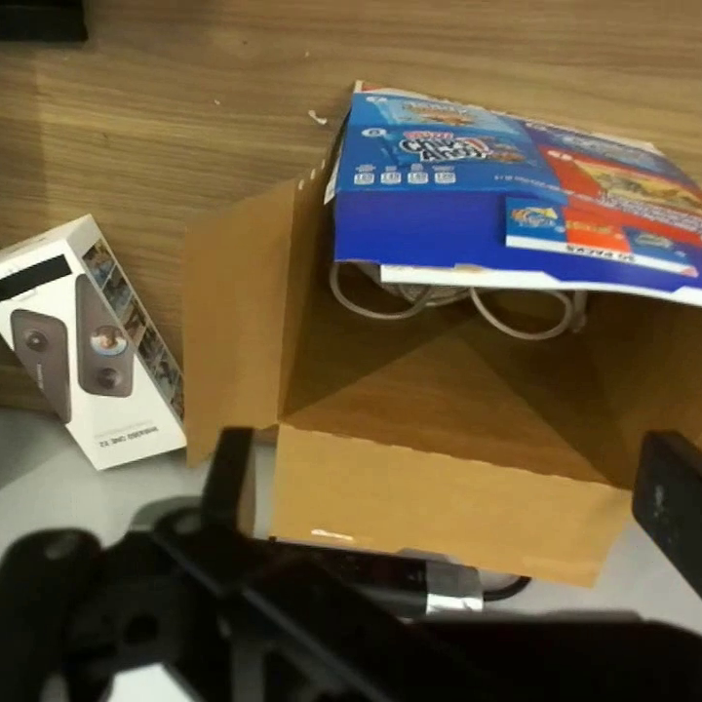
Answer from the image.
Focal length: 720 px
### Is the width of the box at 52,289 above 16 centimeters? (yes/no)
No.

